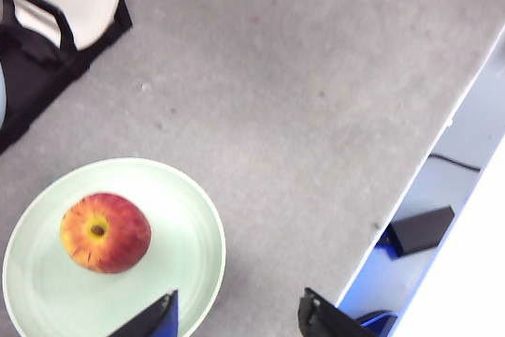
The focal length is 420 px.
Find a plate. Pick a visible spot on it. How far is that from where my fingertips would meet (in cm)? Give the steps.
Where the fingertips would meet: at (239, 303), depth ≈ 13.3 cm
Plate: at (65, 306), depth ≈ 39.4 cm
Ahead = object depth - fingertip depth = 39.4 - 13.3 = 26.1 cm
Right of the fingertips ≈ -16.1 cm
Down from the fingertips ≈ 5.5 cm
Straight-line distance = sqrt(ahead^2 + right^2 + down^2) = sqrt(26.1^2 + (-16.1)^2 + 5.5^2) = 31.2 cm
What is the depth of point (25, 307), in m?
0.379
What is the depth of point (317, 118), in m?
0.464
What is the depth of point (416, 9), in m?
0.517
